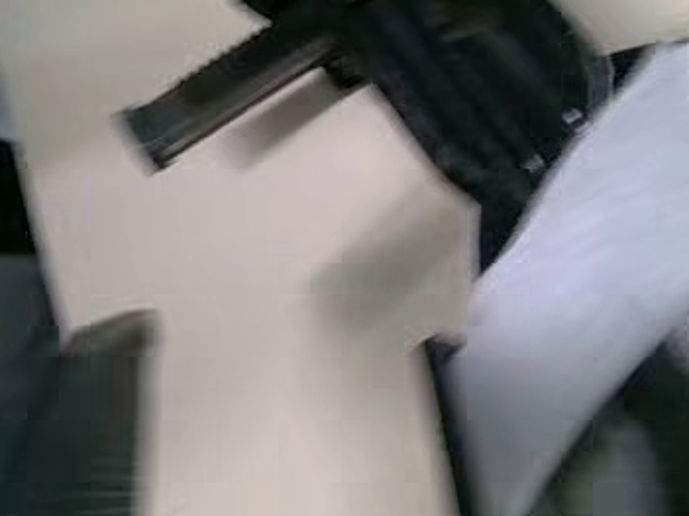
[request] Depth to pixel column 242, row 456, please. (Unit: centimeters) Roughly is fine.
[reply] around 17 cm
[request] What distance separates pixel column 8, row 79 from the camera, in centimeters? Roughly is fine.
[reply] around 24 cm
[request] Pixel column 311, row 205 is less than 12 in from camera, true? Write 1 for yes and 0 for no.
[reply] 1
